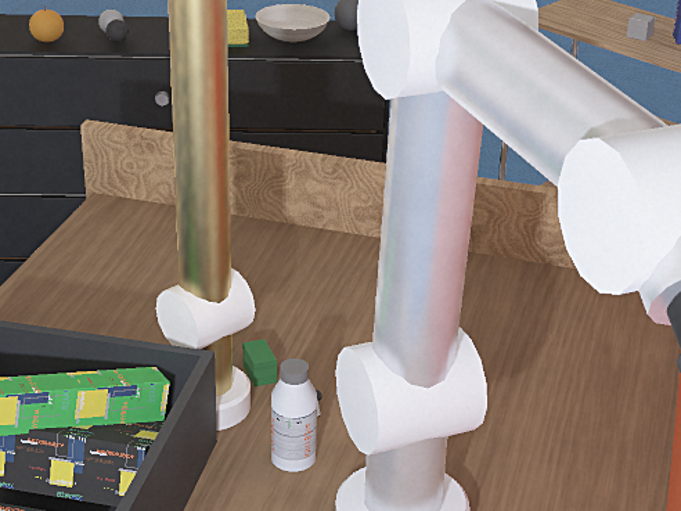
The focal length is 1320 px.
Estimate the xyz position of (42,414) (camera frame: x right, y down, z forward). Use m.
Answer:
(-0.295, 0.157, 1.307)

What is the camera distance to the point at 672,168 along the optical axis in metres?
0.816

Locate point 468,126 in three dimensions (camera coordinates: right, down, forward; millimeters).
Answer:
(104, -104, 1070)

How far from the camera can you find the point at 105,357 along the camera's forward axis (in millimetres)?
1415

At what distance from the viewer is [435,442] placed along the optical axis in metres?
1.251

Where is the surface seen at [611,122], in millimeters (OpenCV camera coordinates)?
(180, -89, 878)

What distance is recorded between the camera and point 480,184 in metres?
1.785

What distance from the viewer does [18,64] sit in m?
2.473

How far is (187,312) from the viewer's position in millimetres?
1394

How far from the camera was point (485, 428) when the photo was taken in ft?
4.883

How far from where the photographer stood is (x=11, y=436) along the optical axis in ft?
4.298

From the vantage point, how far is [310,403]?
1.380 metres
